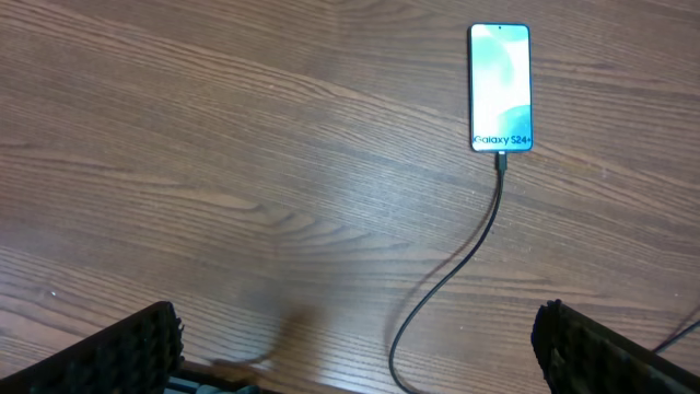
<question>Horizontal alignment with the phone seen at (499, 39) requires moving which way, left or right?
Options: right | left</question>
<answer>right</answer>
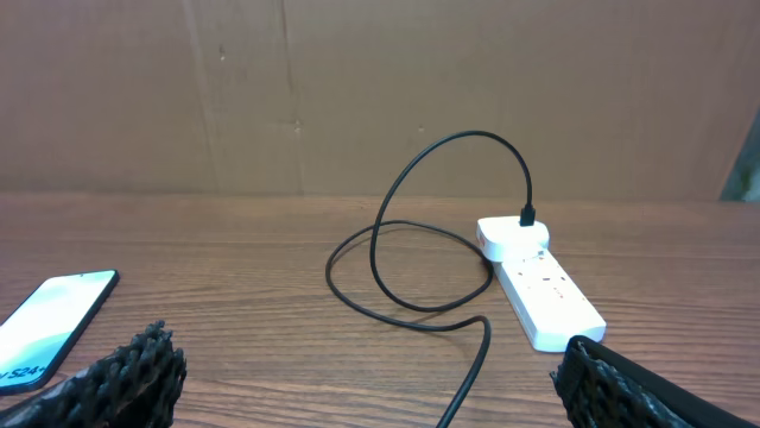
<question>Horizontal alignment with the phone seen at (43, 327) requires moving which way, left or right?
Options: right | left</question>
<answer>left</answer>
